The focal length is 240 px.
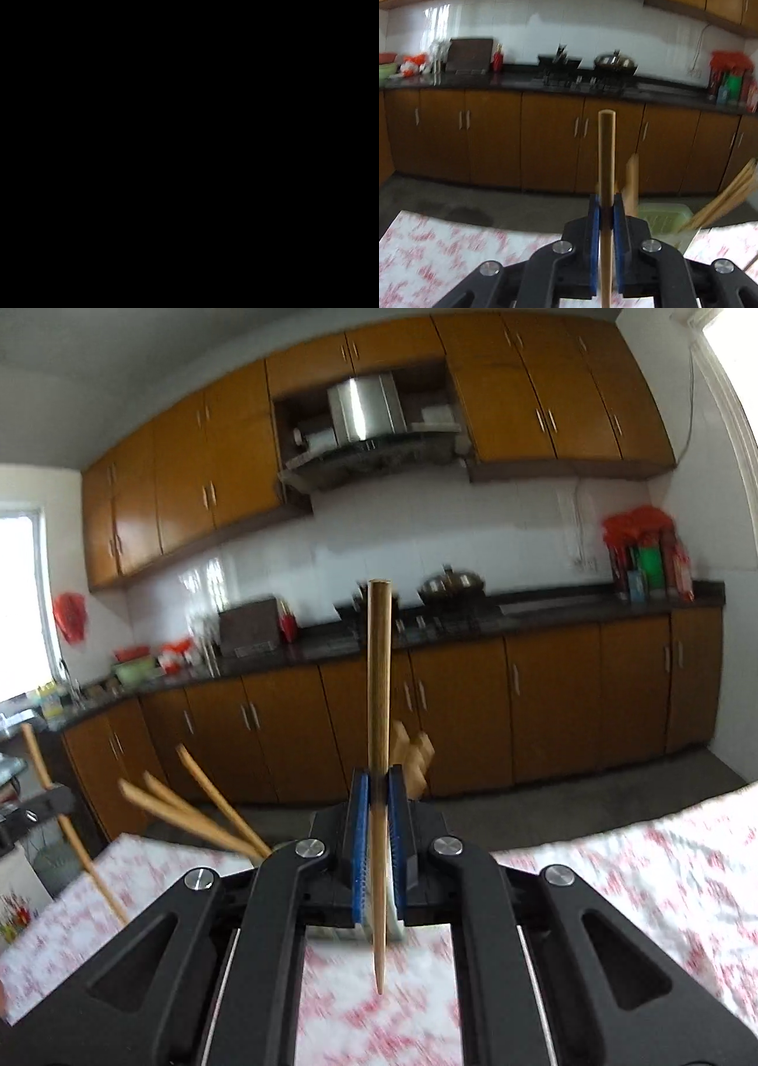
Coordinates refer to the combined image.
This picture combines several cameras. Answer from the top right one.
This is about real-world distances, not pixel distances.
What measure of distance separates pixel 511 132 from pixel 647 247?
1.436 meters

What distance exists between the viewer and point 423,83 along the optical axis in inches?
54.26

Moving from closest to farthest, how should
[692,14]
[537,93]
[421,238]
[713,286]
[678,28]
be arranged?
[713,286] < [421,238] < [537,93] < [692,14] < [678,28]

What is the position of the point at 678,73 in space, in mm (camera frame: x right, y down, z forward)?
(960, -713, 1822)

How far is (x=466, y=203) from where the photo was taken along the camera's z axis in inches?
58.55

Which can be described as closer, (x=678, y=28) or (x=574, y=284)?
(x=574, y=284)

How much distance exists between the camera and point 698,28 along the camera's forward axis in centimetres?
164.7

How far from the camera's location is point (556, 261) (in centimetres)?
7.6

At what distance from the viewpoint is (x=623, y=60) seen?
1.461 meters

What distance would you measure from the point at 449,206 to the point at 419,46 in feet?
4.913

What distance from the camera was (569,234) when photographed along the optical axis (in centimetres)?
9.5

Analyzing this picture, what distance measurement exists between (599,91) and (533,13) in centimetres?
92.8

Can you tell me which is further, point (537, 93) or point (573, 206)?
point (573, 206)

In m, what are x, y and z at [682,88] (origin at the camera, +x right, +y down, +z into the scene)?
(1.008, -0.586, 1.860)

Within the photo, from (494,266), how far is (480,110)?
1.451 meters

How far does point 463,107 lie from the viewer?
1383mm

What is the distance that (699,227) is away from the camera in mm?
286
